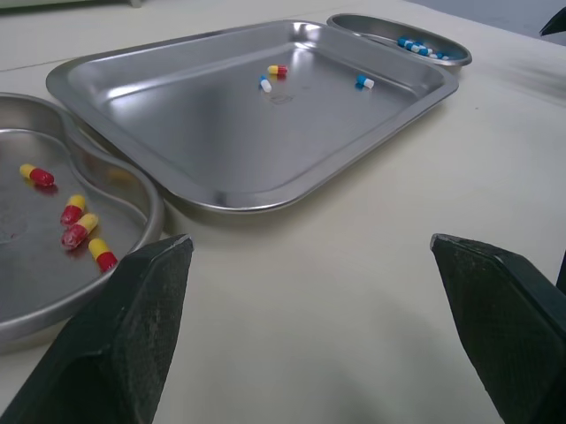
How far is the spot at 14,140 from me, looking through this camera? 0.201 m
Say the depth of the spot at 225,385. 0.118 m
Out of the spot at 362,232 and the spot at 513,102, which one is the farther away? the spot at 513,102
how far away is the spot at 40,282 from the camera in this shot 0.141 m
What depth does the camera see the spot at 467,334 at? 0.084 m
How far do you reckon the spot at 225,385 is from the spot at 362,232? 0.105 m
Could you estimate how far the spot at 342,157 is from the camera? 0.202 m
